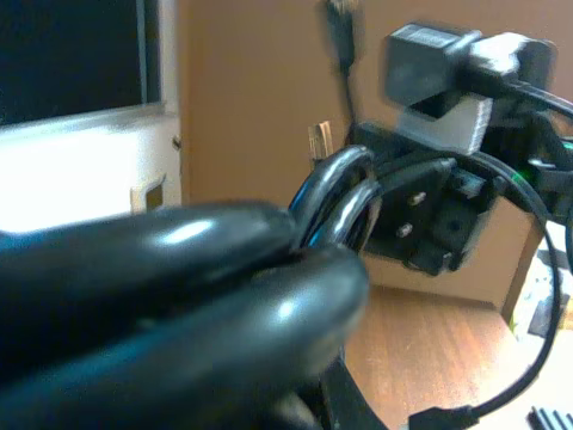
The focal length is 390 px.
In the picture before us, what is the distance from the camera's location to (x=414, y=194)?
8.62 inches

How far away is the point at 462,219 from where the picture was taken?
229 mm

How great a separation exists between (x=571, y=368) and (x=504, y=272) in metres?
1.70

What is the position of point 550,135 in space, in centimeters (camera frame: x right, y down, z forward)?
(18.5, -5.6, 26.8)

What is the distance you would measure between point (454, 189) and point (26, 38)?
0.58 metres

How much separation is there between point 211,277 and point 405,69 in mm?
195

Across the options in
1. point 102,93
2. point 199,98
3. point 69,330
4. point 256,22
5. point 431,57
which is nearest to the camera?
point 69,330

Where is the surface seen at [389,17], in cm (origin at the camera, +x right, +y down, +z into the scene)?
(21.0, -40.1, 78.2)

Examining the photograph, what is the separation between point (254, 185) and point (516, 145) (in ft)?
2.41

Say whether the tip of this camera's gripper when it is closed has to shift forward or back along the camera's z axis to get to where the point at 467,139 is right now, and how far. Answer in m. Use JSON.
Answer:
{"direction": "forward", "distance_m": 0.123}

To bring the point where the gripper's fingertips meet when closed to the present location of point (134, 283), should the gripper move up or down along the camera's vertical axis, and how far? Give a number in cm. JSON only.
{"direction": "up", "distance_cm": 2.4}

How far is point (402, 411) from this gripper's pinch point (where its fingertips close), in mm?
623

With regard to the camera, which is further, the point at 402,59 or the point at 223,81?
the point at 223,81

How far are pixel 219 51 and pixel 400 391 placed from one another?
30.81 inches

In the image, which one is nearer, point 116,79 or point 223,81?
point 116,79

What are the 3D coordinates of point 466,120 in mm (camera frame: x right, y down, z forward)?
(99, -53, 213)

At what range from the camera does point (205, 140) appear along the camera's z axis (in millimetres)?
950

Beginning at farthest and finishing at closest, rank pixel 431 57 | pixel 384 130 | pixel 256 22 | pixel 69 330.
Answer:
pixel 256 22 > pixel 384 130 > pixel 431 57 > pixel 69 330

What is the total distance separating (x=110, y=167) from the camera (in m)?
0.68

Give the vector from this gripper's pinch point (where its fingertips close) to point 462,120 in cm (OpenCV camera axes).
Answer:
(9.8, -8.7, 11.9)

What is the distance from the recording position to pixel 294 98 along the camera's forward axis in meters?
0.88

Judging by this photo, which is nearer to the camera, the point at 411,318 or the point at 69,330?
the point at 69,330

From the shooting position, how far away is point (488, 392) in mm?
671

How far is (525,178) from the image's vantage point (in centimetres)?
27.1

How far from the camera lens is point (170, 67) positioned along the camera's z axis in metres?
0.91

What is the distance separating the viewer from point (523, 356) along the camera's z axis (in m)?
0.77

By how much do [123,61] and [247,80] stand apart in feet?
0.86
